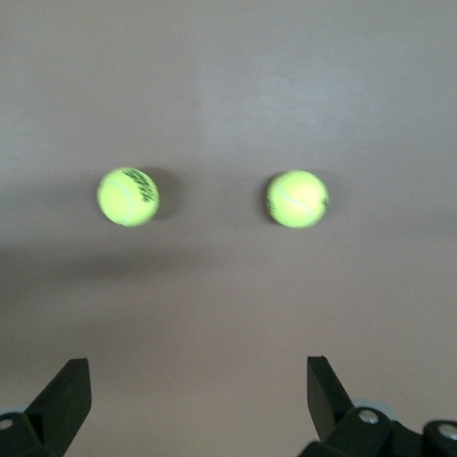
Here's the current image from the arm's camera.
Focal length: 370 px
* **measured fingertip distance to the yellow-green tennis ball near (129, 195) (cm):** 28.0
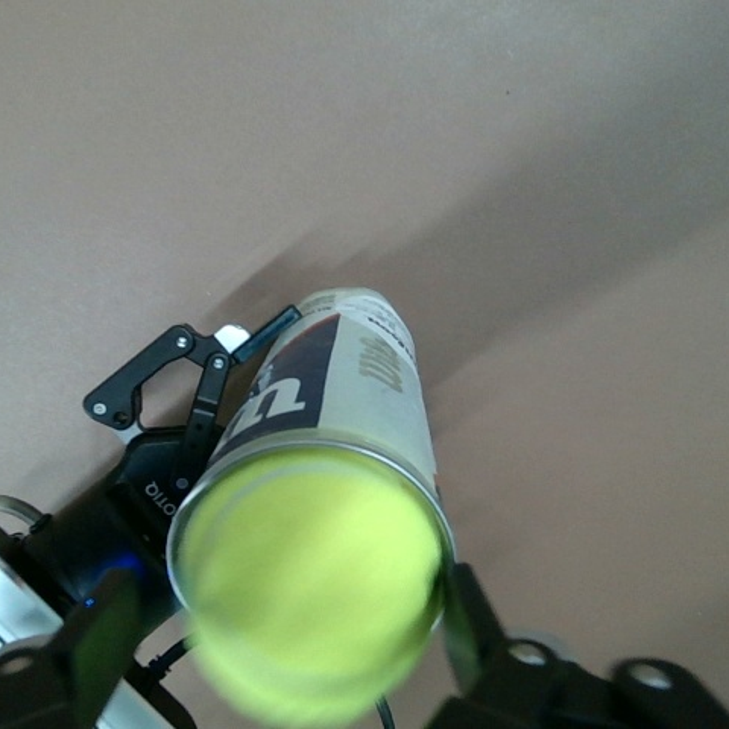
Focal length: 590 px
* **measured fingertip distance to the yellow-green tennis ball (cm):** 3.3
